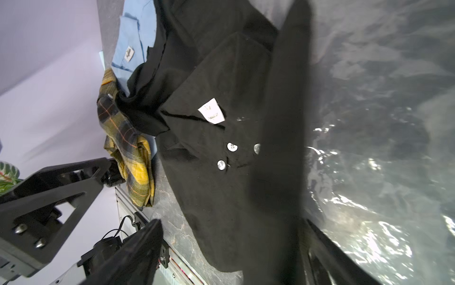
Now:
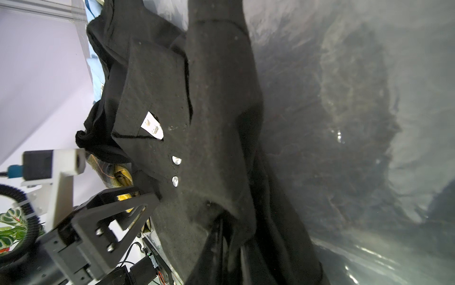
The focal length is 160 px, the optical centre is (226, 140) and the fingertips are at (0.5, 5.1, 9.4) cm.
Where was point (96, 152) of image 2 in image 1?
[132, 117]
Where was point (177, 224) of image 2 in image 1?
[213, 202]
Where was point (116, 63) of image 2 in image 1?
[174, 32]
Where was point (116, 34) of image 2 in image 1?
[187, 5]
